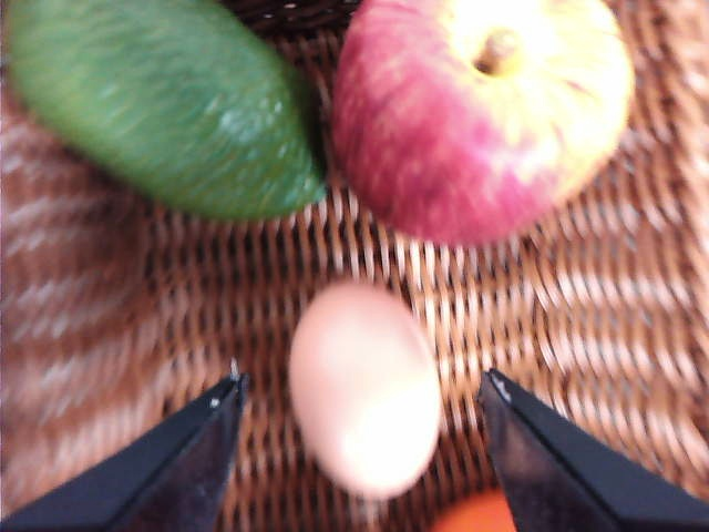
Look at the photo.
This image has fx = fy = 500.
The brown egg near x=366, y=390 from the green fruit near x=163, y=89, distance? 8.8 cm
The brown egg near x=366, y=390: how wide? 4.2 cm
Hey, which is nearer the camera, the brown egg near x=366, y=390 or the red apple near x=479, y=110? the red apple
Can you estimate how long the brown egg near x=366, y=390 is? 6.1 cm
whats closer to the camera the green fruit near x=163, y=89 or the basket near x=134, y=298 the green fruit
